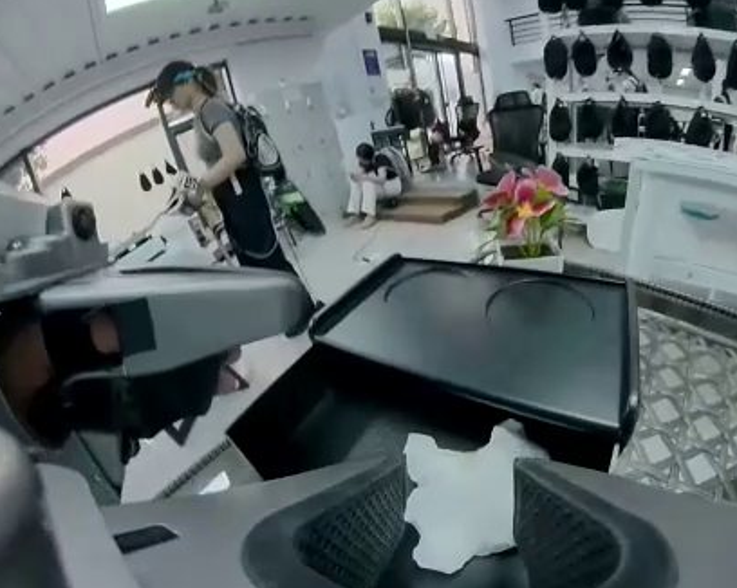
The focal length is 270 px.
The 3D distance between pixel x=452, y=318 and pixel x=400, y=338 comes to 42 mm.
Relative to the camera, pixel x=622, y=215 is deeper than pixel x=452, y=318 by 1043 mm.
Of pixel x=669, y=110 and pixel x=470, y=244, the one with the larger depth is pixel x=470, y=244.
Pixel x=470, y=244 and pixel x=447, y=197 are 917 mm apart.
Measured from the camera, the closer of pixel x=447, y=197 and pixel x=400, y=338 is pixel x=400, y=338.
